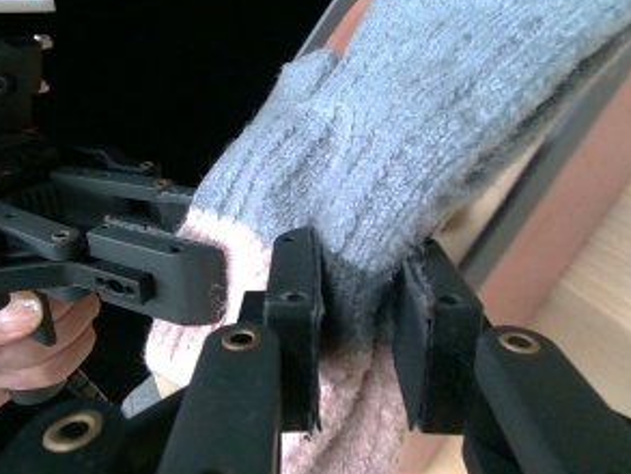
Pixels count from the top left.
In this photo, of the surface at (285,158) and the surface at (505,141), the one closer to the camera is the surface at (505,141).
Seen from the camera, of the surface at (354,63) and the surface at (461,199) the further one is the surface at (354,63).
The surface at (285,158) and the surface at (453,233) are 0.078 m apart.
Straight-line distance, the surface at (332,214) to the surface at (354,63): 0.062 m.
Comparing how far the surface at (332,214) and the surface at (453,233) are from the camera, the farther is the surface at (453,233).
